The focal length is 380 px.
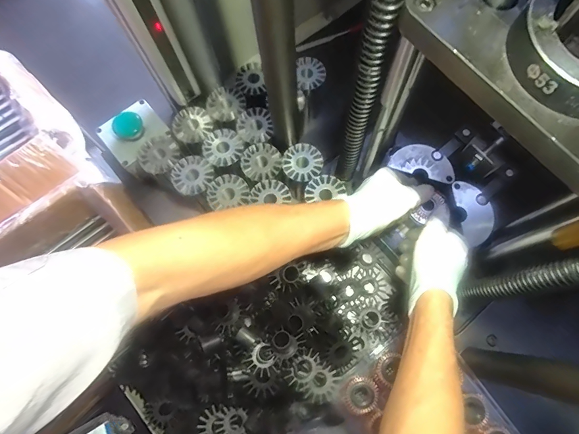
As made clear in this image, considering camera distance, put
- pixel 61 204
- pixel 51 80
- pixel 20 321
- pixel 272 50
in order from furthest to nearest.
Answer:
pixel 51 80 > pixel 61 204 > pixel 272 50 > pixel 20 321

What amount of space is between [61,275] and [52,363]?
2.15 inches

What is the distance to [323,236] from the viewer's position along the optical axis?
381 millimetres

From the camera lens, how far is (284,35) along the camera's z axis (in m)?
0.33

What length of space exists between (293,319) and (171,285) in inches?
6.52

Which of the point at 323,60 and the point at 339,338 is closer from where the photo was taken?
the point at 339,338

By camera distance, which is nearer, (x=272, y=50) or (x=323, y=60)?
(x=272, y=50)

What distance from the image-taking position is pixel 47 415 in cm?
25.4

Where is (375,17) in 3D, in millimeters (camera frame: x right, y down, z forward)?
(60, -137, 253)

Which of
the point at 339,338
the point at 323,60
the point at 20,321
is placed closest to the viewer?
the point at 20,321

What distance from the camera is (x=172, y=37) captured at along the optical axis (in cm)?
44.2

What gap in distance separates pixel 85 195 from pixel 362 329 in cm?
42.7

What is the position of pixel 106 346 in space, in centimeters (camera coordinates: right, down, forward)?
(-11.9, 8.6, 26.0)

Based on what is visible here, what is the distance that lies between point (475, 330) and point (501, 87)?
39.9 centimetres

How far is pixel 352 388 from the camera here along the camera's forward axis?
0.44 meters

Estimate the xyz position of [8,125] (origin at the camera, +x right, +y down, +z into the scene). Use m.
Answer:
(-0.431, -0.141, 0.620)

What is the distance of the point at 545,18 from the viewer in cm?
18.7

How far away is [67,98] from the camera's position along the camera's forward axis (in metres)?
1.46

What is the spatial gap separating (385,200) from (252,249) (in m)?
0.18

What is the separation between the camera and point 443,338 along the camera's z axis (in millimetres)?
339

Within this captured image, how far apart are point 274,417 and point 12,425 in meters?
0.29

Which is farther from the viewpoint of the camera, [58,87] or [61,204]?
[58,87]

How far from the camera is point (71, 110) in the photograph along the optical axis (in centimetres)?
149.3
